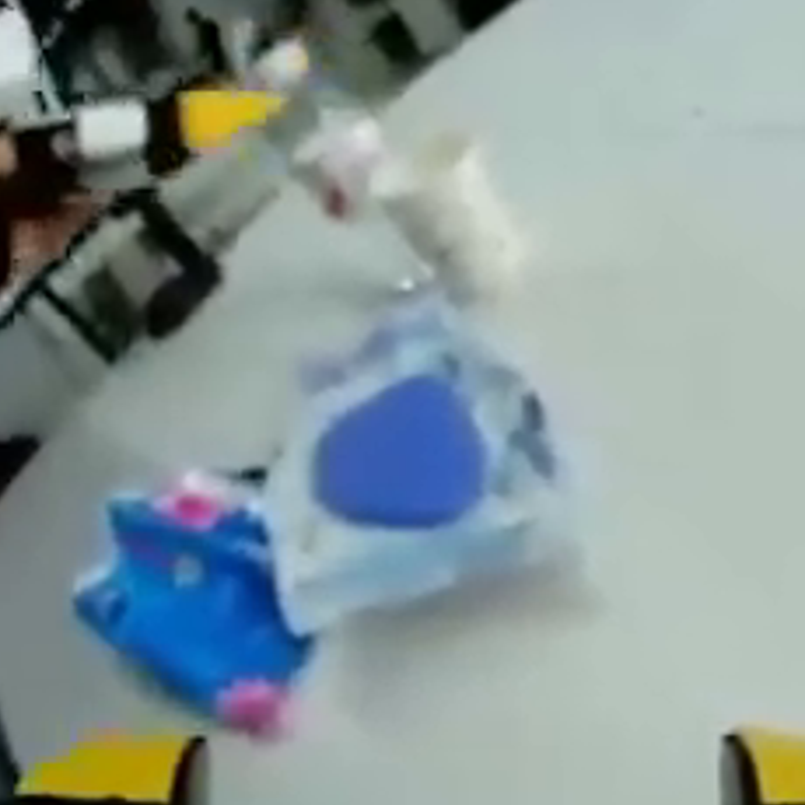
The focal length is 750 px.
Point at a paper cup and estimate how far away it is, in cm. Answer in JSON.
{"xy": [442, 201], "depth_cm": 38.7}
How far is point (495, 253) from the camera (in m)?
0.416
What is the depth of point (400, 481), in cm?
31.2
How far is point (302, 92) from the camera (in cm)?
40.7
